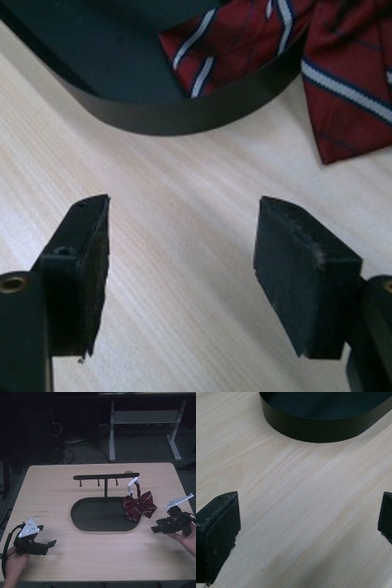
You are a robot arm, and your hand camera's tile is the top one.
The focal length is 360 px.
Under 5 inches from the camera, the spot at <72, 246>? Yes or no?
yes
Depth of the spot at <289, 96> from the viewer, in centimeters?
That's 18.0 centimeters.
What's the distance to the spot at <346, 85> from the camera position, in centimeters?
15.6 centimeters or so.
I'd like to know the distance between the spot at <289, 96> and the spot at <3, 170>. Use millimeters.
Just about 157 millimeters.
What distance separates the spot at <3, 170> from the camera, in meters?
Somewhere near 0.188 meters.
